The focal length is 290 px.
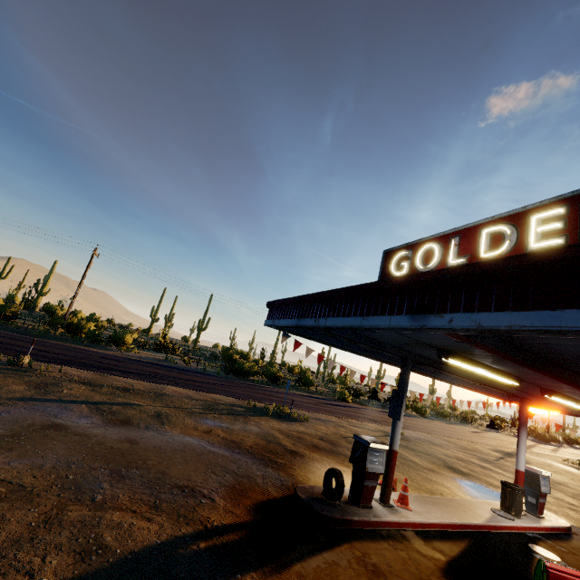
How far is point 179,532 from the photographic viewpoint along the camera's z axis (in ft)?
15.8

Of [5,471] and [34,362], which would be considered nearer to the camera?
[5,471]

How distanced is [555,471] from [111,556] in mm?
29640

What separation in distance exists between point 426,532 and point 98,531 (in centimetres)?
731

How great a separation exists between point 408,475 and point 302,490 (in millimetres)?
6684

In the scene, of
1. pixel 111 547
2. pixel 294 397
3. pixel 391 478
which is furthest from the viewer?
pixel 294 397

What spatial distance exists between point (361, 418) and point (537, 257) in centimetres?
2142

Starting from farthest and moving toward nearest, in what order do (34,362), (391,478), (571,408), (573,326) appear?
1. (34,362)
2. (571,408)
3. (391,478)
4. (573,326)

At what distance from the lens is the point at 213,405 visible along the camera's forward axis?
13.9 meters

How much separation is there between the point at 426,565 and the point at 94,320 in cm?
4086

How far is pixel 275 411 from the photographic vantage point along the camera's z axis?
52.7 ft

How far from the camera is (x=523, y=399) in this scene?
10992 mm

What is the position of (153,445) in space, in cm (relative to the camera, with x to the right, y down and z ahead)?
(-373, 425, 792)

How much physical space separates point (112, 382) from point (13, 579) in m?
11.0

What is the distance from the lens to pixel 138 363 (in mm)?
20172

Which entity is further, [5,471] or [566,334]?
[5,471]

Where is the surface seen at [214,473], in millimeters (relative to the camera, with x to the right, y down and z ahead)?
(-1899, 4605, 7277)

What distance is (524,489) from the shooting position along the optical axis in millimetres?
9766

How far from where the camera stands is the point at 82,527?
434cm

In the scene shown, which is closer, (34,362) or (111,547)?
(111,547)

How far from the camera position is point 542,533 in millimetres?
9383

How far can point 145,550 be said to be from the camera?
421 centimetres

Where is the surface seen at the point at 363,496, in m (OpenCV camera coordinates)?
(1.83, 5.12, 7.20)
